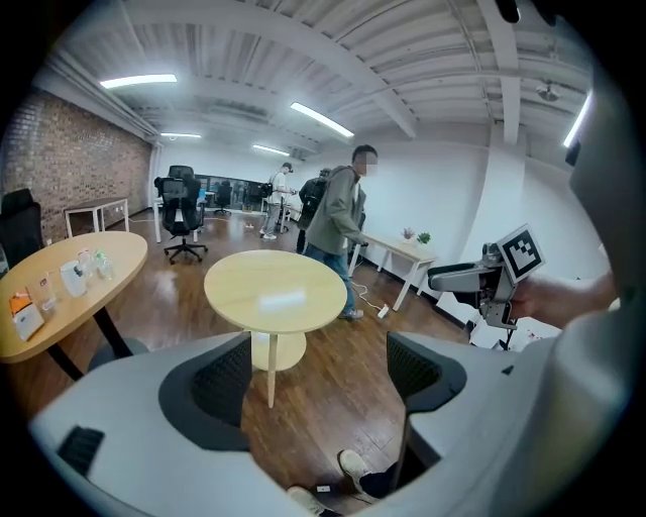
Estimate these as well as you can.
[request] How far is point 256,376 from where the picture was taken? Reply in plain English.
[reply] The camera sees point 256,376 at a depth of 0.77 m.
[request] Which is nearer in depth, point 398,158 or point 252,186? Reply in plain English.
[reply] Of the two, point 398,158 and point 252,186, the one nearest the camera is point 398,158.
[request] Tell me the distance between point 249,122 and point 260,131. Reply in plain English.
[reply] The straight-line distance between point 249,122 and point 260,131 is 0.69 m.
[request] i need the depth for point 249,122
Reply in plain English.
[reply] From the lens, point 249,122 is about 2.67 m away.
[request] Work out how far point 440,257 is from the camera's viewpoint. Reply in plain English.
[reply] The scene depth at point 440,257 is 2.07 m.
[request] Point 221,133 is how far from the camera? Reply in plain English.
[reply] Seen from the camera, point 221,133 lies at a depth of 3.74 m.
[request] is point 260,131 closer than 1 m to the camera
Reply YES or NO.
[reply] NO
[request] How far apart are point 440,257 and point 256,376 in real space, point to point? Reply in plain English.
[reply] In the real scene, point 440,257 and point 256,376 are separated by 2.71 m, point to point.
